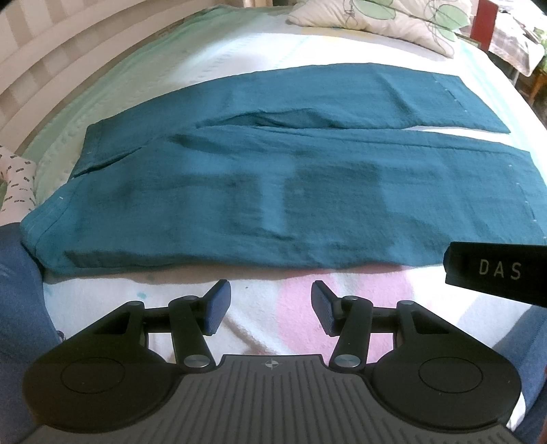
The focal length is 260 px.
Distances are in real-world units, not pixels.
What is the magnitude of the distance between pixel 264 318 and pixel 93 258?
0.202 meters

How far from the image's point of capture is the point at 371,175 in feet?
0.888

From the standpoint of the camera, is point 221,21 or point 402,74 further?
point 221,21

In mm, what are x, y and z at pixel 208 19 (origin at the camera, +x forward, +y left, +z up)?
(767, 259, 865)

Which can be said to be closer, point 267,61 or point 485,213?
point 485,213

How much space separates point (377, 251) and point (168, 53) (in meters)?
0.749

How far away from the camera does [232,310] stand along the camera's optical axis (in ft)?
0.686

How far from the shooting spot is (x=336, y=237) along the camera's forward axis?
0.234 m

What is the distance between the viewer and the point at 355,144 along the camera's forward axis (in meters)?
0.298

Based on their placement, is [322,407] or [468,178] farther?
[468,178]

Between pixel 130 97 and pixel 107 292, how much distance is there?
430 mm

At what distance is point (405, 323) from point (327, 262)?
146mm

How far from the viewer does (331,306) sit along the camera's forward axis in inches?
3.95

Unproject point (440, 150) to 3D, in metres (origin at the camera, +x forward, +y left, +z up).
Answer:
(0.289, -0.237, 0.110)

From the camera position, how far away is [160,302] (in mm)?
216

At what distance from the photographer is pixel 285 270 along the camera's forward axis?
225 mm

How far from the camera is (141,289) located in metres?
0.224
